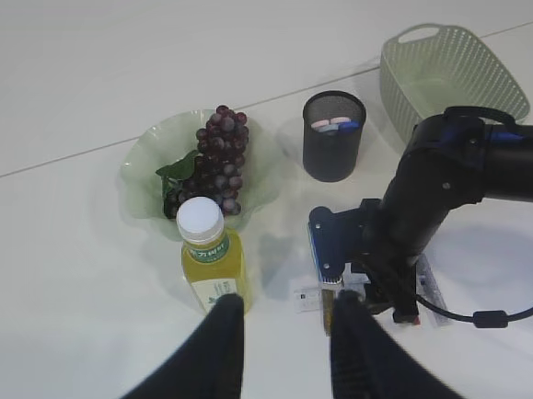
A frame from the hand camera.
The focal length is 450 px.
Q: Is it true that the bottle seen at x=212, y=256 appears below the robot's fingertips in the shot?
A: no
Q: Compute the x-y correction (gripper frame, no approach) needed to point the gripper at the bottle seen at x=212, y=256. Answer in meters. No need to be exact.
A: 0.07 m to the left, 0.13 m down
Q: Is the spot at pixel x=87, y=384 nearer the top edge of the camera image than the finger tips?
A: no
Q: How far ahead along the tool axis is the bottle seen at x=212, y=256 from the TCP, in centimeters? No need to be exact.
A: 28 cm
